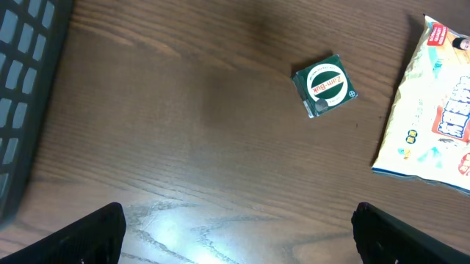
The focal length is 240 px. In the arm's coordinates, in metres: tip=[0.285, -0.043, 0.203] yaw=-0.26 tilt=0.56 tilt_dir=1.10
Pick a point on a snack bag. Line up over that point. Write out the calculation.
Snack bag: at (424, 149)
Spot straight below the gripper: (214, 173)
Gap right in the image: about 0.276 m
Gap up in the image: about 0.034 m
Image right, in the arm's axes = (cos(yaw), sin(yaw)) = (cos(-0.26), sin(-0.26)) = (0.966, -0.257)
Image up, in the arm's axes = (-sin(yaw), cos(yaw)) = (0.257, 0.966)
Move = gap right * image right + gap up * image up = 0.276 * (0.966, -0.257) + 0.034 * (0.257, 0.966) = (0.275, -0.038) m
Target = tip + move = (0.285, -0.043) + (0.275, -0.038) = (0.560, -0.081) m
Distance to move = sqrt(0.275^2 + (-0.038)^2) = 0.278 m
Lined up before the move (within 0.02 m)? 0.278 >= 0.02, so no
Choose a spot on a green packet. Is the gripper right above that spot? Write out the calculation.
Green packet: at (325, 89)
Spot straight below the gripper: (214, 173)
Gap right in the image: about 0.140 m
Gap up in the image: about 0.110 m
Image right, in the arm's axes = (cos(yaw), sin(yaw)) = (cos(-0.26), sin(-0.26)) = (0.966, -0.257)
Image up, in the arm's axes = (-sin(yaw), cos(yaw)) = (0.257, 0.966)
Move = gap right * image right + gap up * image up = 0.140 * (0.966, -0.257) + 0.110 * (0.257, 0.966) = (0.164, 0.070) m
Target = tip + move = (0.285, -0.043) + (0.164, 0.070) = (0.449, 0.027) m
Distance to move = sqrt(0.164^2 + 0.070^2) = 0.178 m
Lined up (within 0.02 m)? 0.178 >= 0.02, so no
